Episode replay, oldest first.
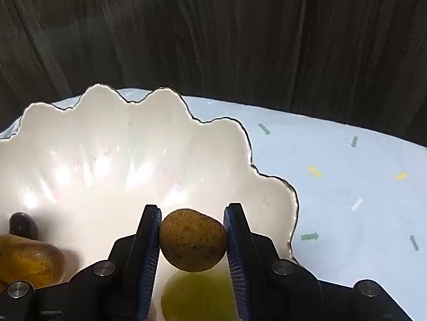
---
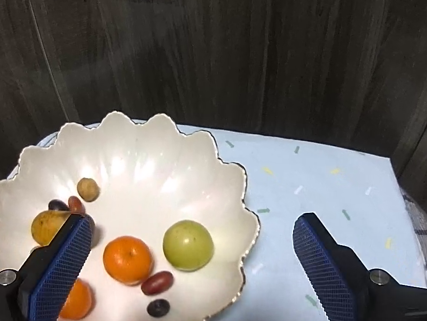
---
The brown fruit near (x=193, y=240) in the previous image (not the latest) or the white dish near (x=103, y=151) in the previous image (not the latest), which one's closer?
brown fruit
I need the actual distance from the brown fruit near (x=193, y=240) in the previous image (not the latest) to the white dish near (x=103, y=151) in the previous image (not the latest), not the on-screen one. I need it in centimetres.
16.9
